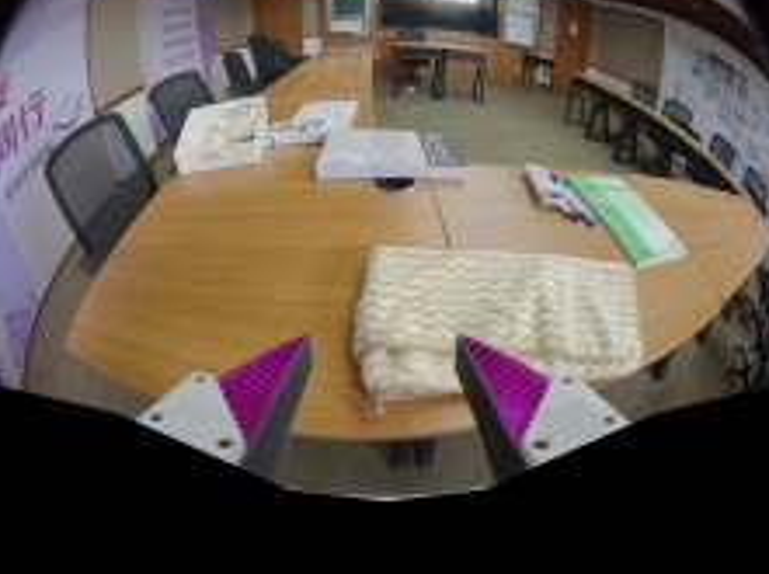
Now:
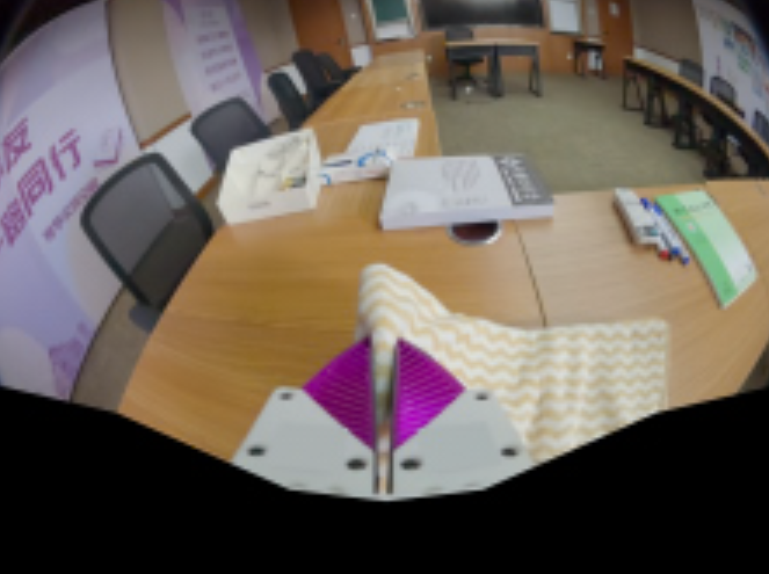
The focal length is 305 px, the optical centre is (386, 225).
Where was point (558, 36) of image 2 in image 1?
[510, 48]
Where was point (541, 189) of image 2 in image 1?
[455, 157]
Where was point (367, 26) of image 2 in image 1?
[323, 18]
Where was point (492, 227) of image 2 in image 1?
[409, 182]
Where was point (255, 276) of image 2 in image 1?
[203, 211]
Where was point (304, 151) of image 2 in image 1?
[255, 114]
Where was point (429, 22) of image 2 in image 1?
[384, 21]
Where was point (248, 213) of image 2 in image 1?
[200, 164]
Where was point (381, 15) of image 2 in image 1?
[338, 9]
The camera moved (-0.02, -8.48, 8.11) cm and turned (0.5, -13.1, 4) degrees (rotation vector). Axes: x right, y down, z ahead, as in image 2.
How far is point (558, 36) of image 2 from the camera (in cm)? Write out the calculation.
Match in image 1: (510, 48)
Lens distortion: too large to triangulate
Estimated depth ≈ 425.9 cm
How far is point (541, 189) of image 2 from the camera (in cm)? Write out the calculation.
Match in image 1: (455, 157)
Lens distortion: too large to triangulate
Estimated depth ≈ 46.9 cm
